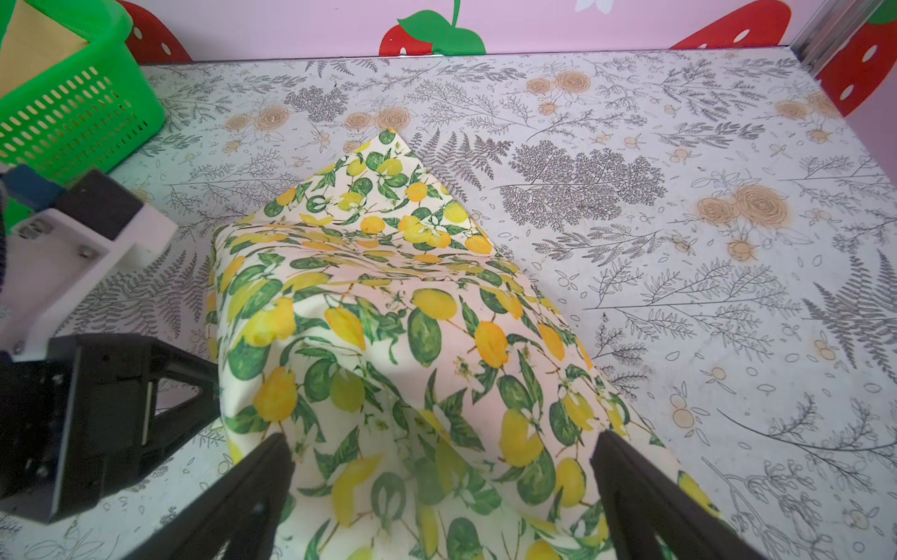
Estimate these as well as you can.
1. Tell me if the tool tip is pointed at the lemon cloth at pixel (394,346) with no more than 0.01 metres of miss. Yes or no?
No
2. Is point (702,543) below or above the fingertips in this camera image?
Below
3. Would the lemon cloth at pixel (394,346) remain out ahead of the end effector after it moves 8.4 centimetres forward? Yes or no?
No
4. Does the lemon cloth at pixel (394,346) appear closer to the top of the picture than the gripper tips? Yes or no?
Yes
